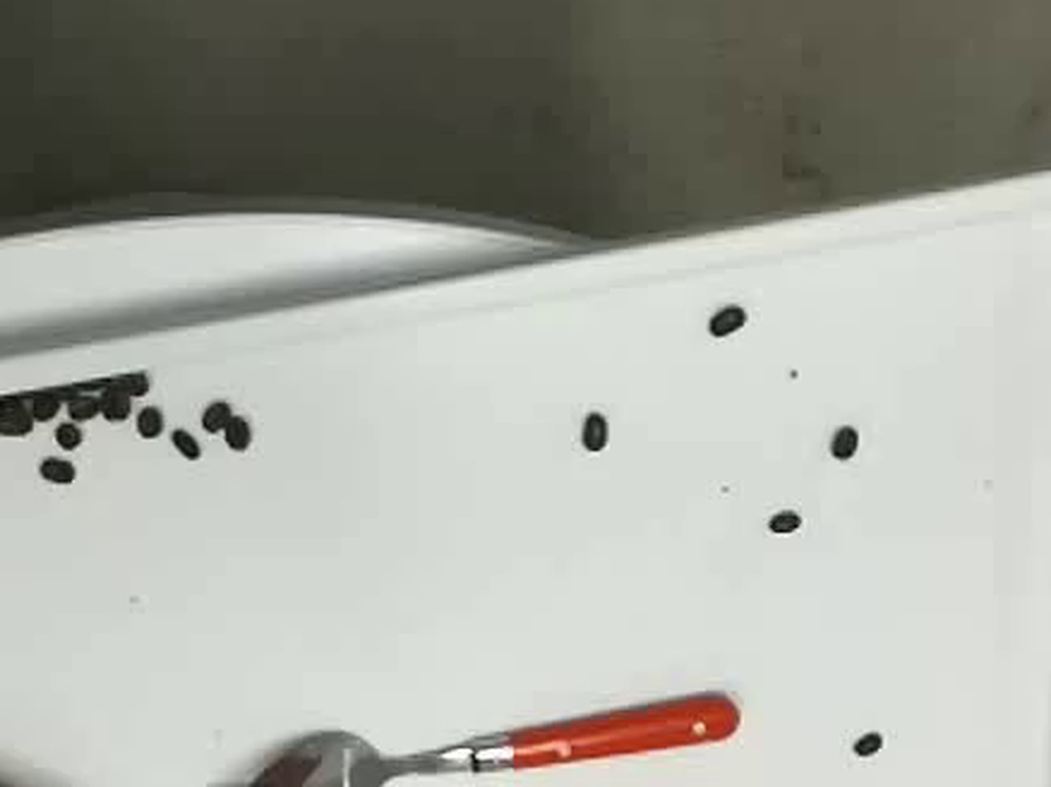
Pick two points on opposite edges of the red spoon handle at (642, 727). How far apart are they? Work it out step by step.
Physical size ≈ 8.5 cm
Opposite edges: (509, 748), (737, 713)
Apparent size = √((737 - 509)² + (748 - 713)²) = 231 px
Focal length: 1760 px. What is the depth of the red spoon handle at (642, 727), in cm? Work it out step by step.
Depth = focal length × physical size / apparent size = 1760 × 8.5 / 231 = 64.8 cm
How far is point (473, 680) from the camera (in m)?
0.632
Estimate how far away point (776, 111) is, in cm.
143.5
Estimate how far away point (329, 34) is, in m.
1.343
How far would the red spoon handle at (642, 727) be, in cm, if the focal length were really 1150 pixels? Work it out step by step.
Depth = focal length × physical size / apparent size = 1150 × 8.5 / 231 = 42.3 cm
